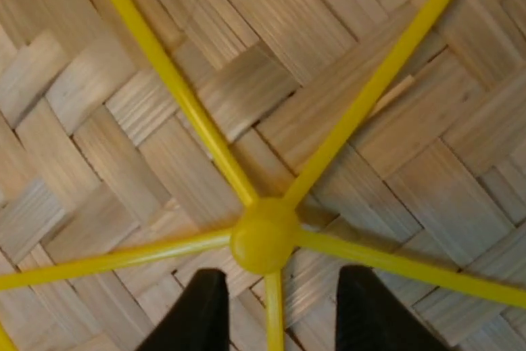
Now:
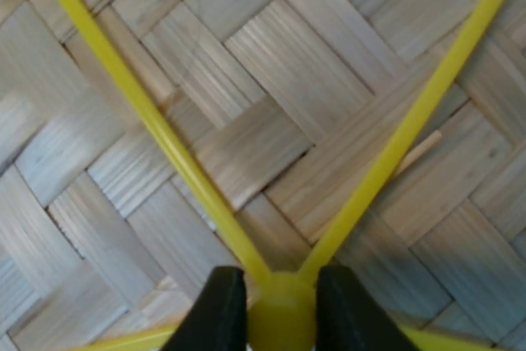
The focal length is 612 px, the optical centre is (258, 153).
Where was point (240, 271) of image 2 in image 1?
on the gripper
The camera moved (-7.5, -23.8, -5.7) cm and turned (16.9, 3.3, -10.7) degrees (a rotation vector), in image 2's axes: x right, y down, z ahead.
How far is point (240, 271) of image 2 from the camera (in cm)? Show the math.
Match in image 1: it moves with the camera, so can't triangulate
Depth ≈ 11.3 cm
